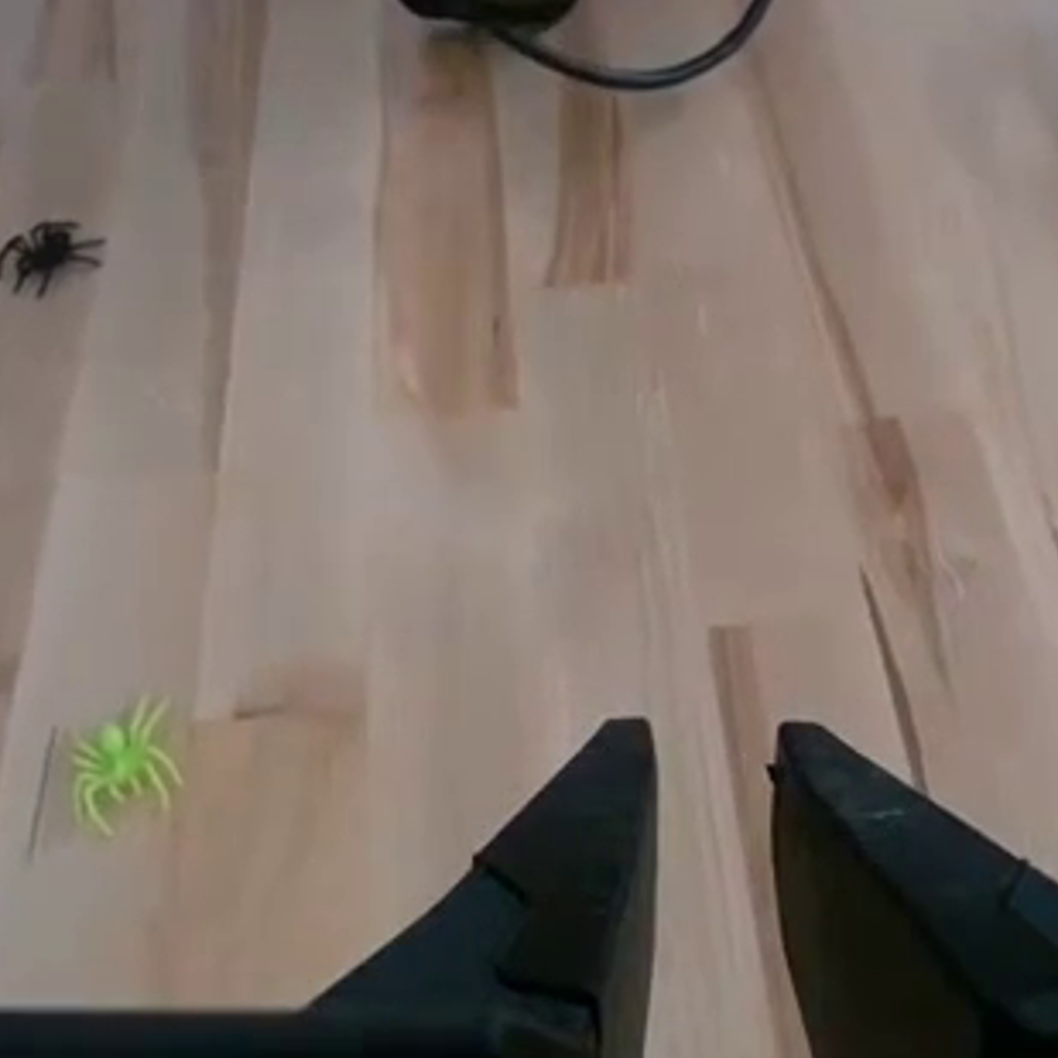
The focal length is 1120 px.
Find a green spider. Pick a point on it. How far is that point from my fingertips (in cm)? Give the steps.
Where the fingertips would meet: at (735, 787), depth ≈ 10.9 cm
Green spider: at (124, 768), depth ≈ 26.9 cm
Ahead = object depth - fingertip depth = 26.9 - 10.9 = 16.0 cm
Right of the fingertips ≈ -13.2 cm
Down from the fingertips ≈ 2.3 cm
Total distance = sqrt(ahead^2 + right^2 + down^2) = sqrt(16.0^2 + (-13.2)^2 + 2.3^2) = 20.9 cm
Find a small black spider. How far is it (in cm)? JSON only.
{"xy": [46, 248], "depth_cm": 36.4}
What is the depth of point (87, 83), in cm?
41.0
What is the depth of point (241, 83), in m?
0.410
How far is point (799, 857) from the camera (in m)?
0.094
